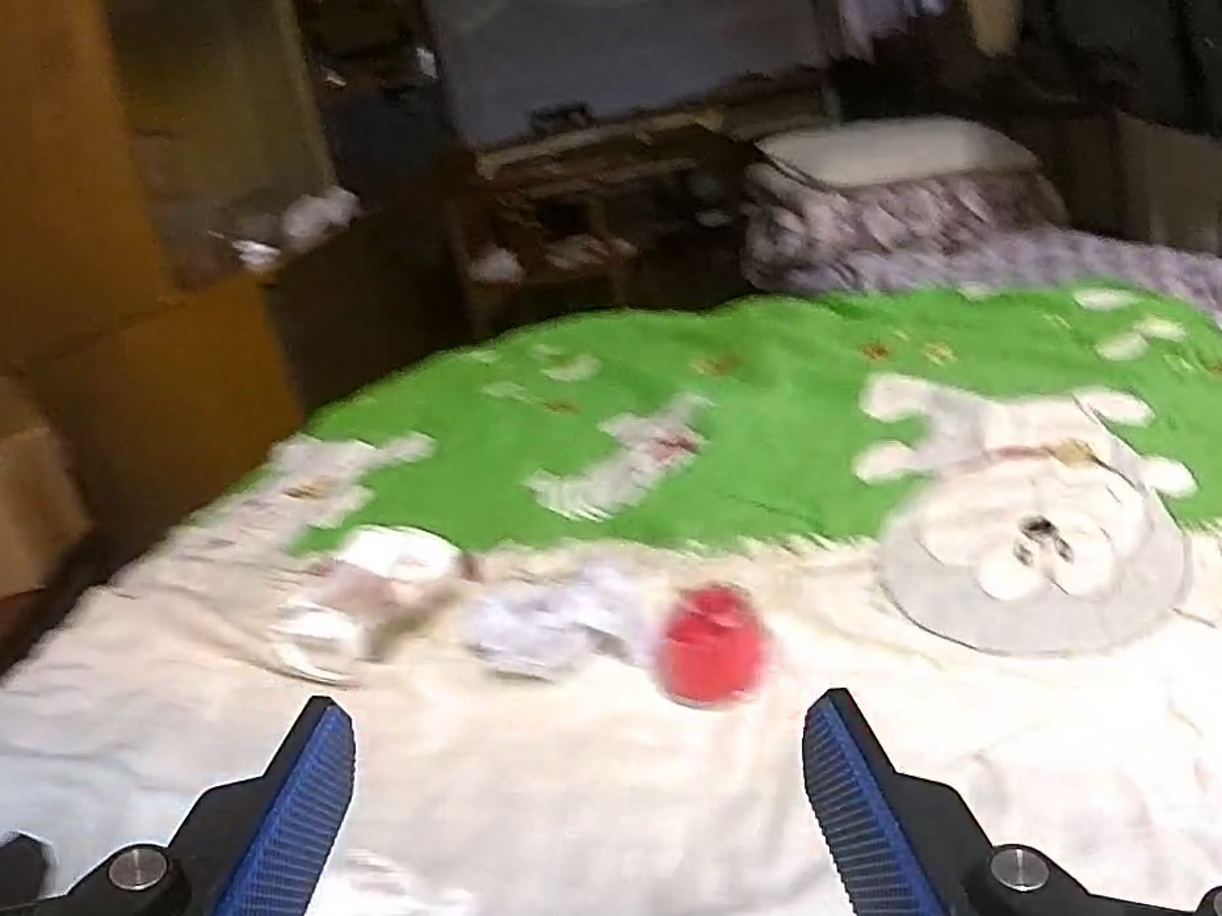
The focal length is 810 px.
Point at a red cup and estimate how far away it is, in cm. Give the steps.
Location: (713, 666)
Endpoints: (705, 708), (720, 584)
Span in the image = sqrt((720 - 705)^2 + (708 - 584)^2) = 125 px
Real span ≈ 5.5 cm
Depth = focal length * real span / span in the image = 810 * 5.5 / 125 = 35.6 cm
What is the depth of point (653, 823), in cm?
28.4
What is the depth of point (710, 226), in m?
3.353
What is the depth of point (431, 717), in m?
0.367
